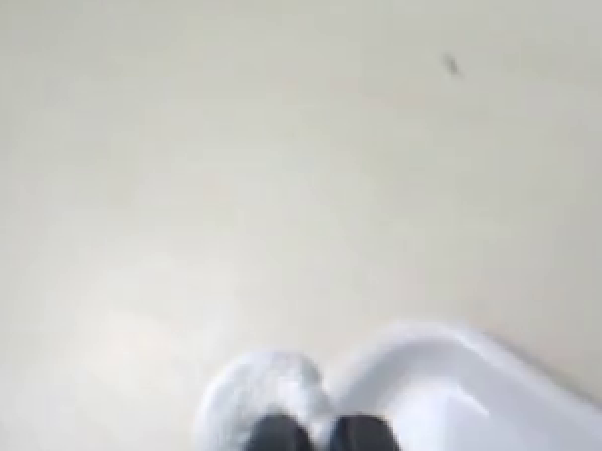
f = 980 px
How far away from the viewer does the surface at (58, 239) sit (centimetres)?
46.6

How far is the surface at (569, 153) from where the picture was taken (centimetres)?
34.2

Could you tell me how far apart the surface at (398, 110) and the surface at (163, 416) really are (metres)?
0.152

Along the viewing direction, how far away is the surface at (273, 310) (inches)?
14.8

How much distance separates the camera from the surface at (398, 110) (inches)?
15.6

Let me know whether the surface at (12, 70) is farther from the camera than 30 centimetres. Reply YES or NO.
YES

